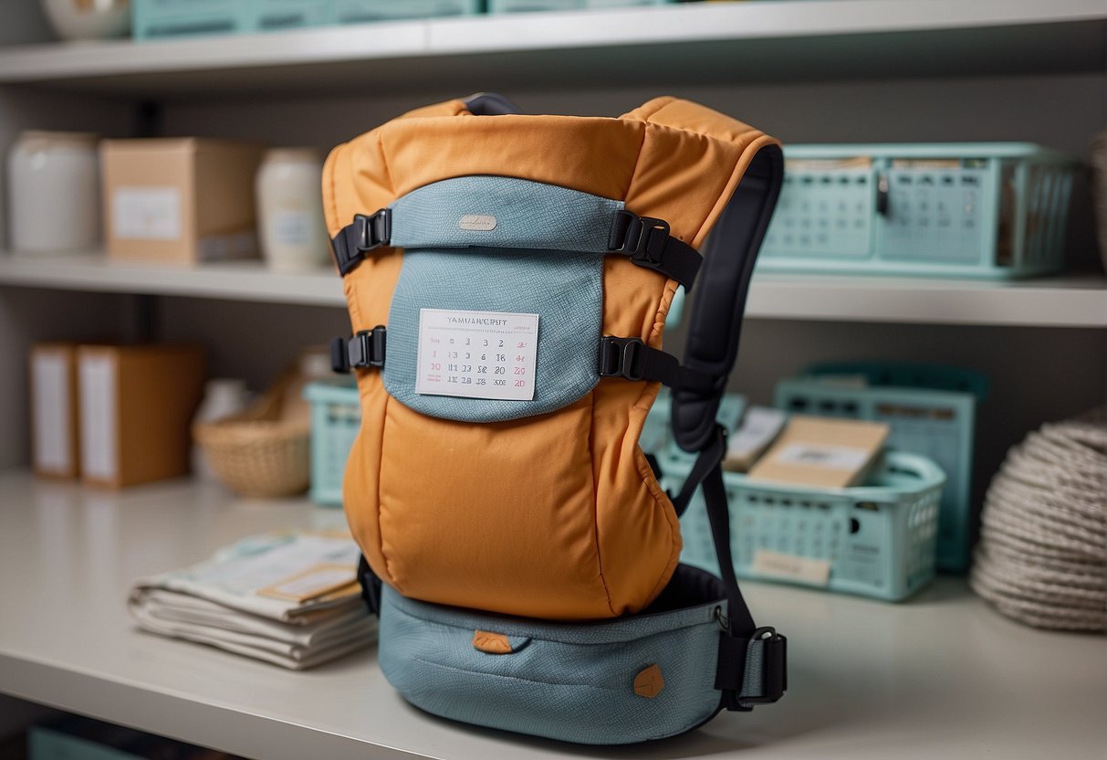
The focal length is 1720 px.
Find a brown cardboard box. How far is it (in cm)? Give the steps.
Location: (180, 198)
Opposite edges: (104, 194), (254, 204)
Span in pixels = √((254 − 104)² + (204 − 194)²) = 150 px
True span ≈ 16.7 cm
Distance from the camera = focal length × true span ÷ span in pixels = 1720 × 16.7 ÷ 150 = 191.5 cm
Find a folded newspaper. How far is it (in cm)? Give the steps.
Location: (265, 599)
Opposite edges: (128, 604), (360, 597)
Span in pixels = √((360 − 128)² + (604 − 597)²) = 232 px
True span ≈ 20.4 cm
Distance from the camera = focal length × true span ÷ span in pixels = 1720 × 20.4 ÷ 232 = 151.2 cm
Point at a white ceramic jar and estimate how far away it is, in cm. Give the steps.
Location: (291, 209)
Opposite edges: (287, 147), (296, 270)
Span in pixels = √((296 − 287)² + (270 − 147)²) = 123 px
True span ≈ 13.3 cm
Distance from the camera = focal length × true span ÷ span in pixels = 1720 × 13.3 ÷ 123 = 186.0 cm
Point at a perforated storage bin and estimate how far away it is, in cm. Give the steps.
Location: (921, 209)
Opposite edges: (773, 216), (1067, 205)
Span in pixels = √((1067 − 773)² + (216 − 205)²) = 294 px
True span ≈ 27.4 cm
Distance from the camera = focal length × true span ÷ span in pixels = 1720 × 27.4 ÷ 294 = 160.3 cm
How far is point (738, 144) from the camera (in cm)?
132.8
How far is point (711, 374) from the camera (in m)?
1.464
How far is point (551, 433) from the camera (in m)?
1.290
